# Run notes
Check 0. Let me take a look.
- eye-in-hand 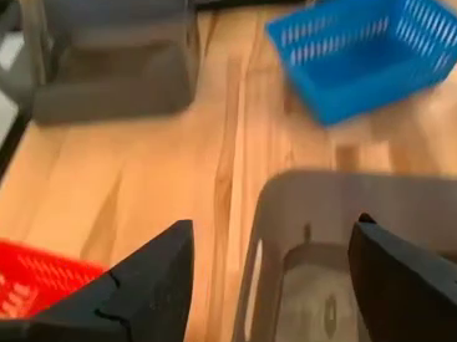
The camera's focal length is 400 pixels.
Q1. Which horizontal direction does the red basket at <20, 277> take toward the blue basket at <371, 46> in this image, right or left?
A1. right

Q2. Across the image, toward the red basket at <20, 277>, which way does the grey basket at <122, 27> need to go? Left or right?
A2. left

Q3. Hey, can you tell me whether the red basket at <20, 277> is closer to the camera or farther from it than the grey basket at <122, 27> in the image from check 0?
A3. closer

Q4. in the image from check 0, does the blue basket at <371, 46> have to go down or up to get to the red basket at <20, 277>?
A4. down

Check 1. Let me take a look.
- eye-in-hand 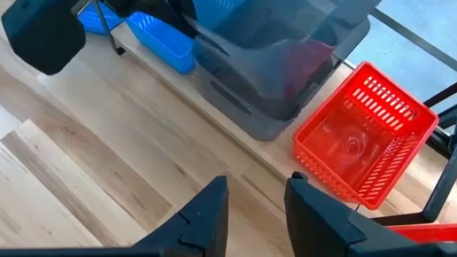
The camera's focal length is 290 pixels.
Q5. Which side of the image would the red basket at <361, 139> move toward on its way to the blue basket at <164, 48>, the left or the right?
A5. left

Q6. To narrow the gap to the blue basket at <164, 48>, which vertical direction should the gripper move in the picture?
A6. up

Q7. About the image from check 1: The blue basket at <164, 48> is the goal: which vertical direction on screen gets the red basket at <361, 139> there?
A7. up

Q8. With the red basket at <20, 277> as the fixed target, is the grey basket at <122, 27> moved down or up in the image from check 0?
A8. down

